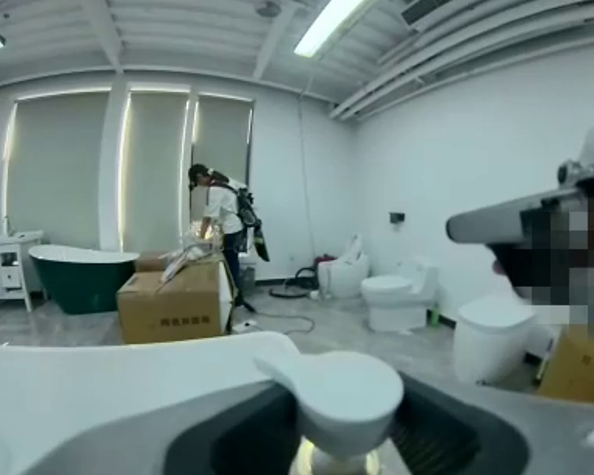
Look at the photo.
### Give me the range from the camera to pixel column 317, row 276.
about 2.95 m

### Estimate how far from the lens pixel column 319, row 56 is.
about 2.43 m

### Estimate the real-world distance between pixel column 248, row 186 and pixel column 260, row 323.
about 1.83 m

### Tell me the distance from the camera to pixel column 176, row 119.
about 2.76 m

### Pixel column 260, row 323 or pixel column 213, row 66, which one's closer?
pixel column 260, row 323

### I need the actual distance from pixel column 291, row 290 to pixel column 213, row 66, not the on-screen one.
about 2.97 m

